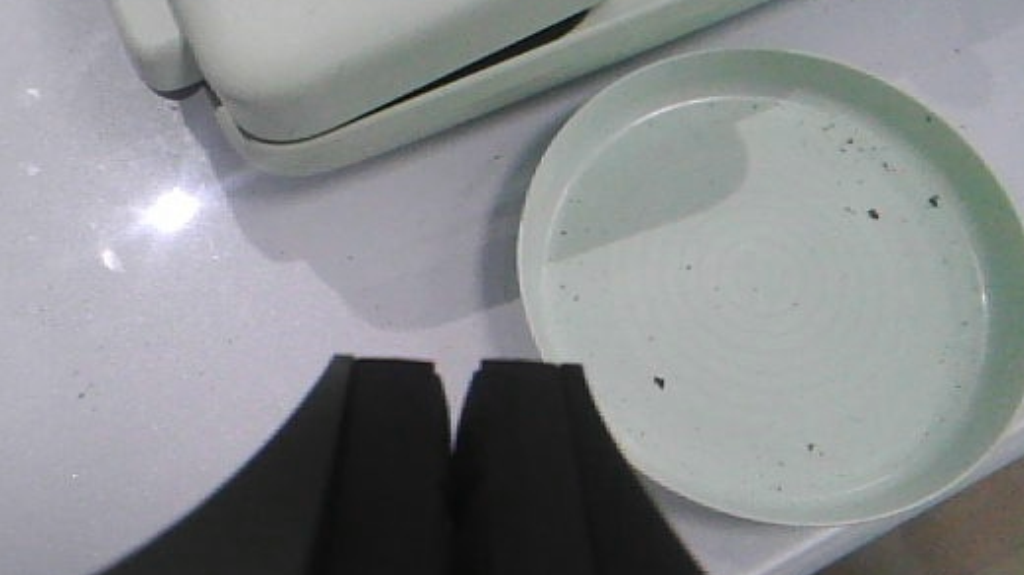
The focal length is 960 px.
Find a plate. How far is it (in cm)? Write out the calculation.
Pixel: (778, 264)
Edges: (615, 83), (953, 485)
Size in pixels = √((953 - 615)² + (485 - 83)²) = 525 px
Real size ≈ 18.4 cm
Distance from the camera = focal length × real size / size in pixels = 960 × 18.4 / 525 = 33.6 cm
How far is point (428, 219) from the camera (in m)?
0.384
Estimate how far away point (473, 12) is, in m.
0.309
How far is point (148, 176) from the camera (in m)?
0.396
